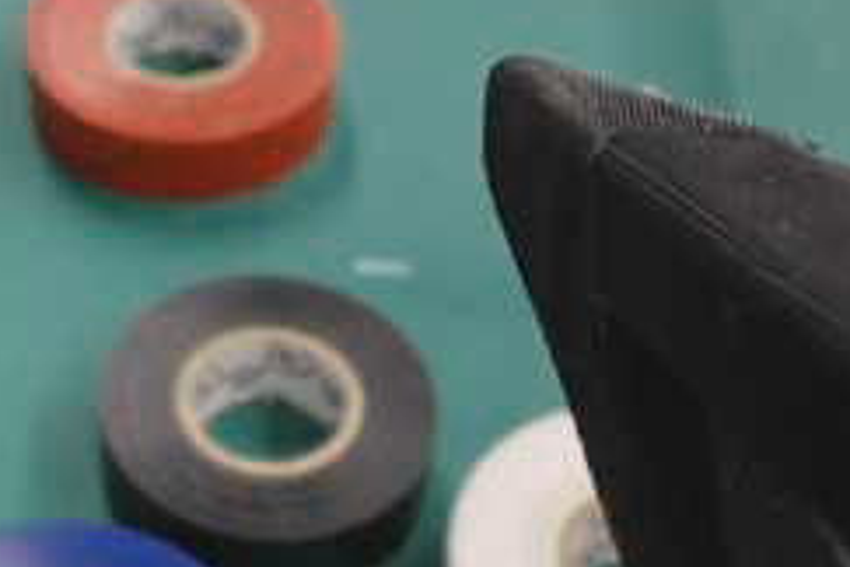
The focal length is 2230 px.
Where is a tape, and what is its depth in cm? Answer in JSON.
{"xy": [292, 523], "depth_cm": 42.0}
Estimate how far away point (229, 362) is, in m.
0.457
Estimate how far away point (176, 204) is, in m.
0.513
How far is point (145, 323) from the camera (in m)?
0.459
